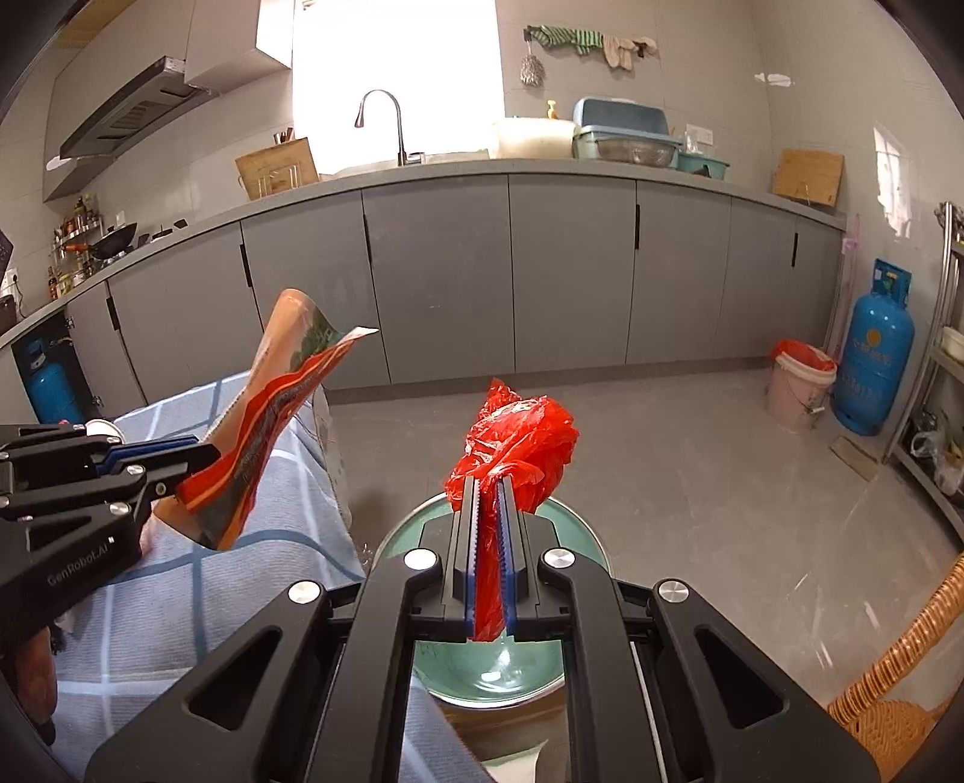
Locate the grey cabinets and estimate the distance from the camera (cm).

[434, 277], 108.1 cm

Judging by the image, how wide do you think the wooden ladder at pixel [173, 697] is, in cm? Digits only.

Not in the image.

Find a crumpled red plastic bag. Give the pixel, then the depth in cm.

[519, 434], 16.5 cm

